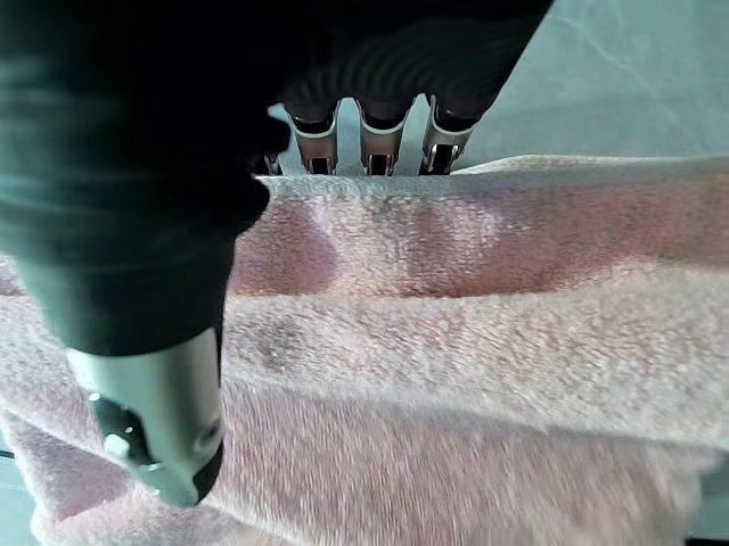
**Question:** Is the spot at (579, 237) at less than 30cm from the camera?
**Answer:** yes

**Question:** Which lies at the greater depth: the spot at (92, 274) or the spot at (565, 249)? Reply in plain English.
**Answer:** It would be the spot at (565, 249).

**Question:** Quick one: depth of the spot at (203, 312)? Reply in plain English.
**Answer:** 6.3cm from the camera.

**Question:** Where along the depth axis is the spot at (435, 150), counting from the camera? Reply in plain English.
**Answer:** The depth is 12.1cm.

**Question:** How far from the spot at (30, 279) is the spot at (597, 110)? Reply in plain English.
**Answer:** Estimated: 23.3cm.

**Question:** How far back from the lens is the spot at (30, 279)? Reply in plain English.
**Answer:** It's about 6.1cm away.

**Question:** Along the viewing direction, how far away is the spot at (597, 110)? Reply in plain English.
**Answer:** It's 18.1cm away.

